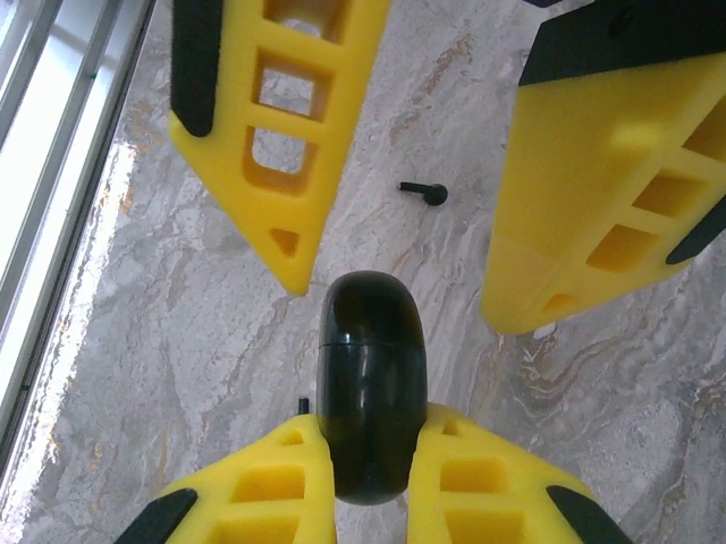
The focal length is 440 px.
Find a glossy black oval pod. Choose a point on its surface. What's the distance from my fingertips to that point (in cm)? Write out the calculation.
Where the fingertips would meet: at (369, 439), depth ≈ 9.4 cm
Glossy black oval pod: at (371, 365), depth ≈ 8.0 cm
Ahead = object depth - fingertip depth = 8.0 - 9.4 = -1.4 cm
Right of the fingertips ≈ 0.0 cm
Down from the fingertips ≈ -1.9 cm
Distance = sqrt(ahead^2 + right^2 + down^2) = sqrt((-1.4)^2 + 0.0^2 + (-1.9)^2) = 2.4 cm
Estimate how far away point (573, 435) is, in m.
0.298
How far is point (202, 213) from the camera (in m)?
0.259
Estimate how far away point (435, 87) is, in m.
0.327
